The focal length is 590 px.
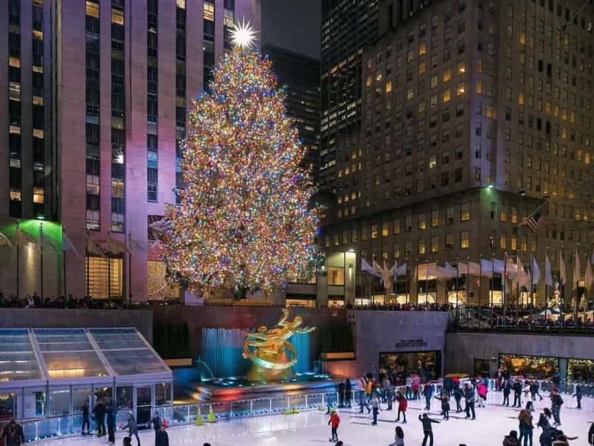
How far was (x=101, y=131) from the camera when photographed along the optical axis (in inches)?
1884

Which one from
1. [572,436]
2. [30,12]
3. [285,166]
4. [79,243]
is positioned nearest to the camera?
[572,436]

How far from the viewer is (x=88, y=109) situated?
156 ft

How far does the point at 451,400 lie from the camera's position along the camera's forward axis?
30234mm

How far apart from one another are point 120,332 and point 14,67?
4098cm

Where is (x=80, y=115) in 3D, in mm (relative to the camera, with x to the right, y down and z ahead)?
(-17116, -8519, 47031)

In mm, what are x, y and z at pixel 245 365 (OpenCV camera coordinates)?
(-2877, 7981, 33406)

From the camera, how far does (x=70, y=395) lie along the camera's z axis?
22188 millimetres

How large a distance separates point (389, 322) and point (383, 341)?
1.36 meters

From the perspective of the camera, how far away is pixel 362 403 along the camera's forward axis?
87.9 ft

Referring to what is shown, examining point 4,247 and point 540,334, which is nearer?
point 540,334

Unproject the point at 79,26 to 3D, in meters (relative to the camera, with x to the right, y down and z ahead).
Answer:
(-17.30, -15.65, 47.25)

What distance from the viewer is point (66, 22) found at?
153ft

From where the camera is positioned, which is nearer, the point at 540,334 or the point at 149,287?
the point at 540,334

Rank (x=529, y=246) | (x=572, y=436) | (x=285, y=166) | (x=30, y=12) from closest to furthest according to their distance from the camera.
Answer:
(x=572, y=436) → (x=285, y=166) → (x=30, y=12) → (x=529, y=246)

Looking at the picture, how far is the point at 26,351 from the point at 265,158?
1677cm

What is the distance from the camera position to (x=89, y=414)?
21188 millimetres

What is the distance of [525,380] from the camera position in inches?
1307

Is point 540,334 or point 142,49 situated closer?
point 540,334

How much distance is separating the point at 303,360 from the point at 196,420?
13299mm

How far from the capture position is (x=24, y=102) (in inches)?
2317

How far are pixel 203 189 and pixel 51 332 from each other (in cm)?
1181

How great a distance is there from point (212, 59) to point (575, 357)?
38.3 metres
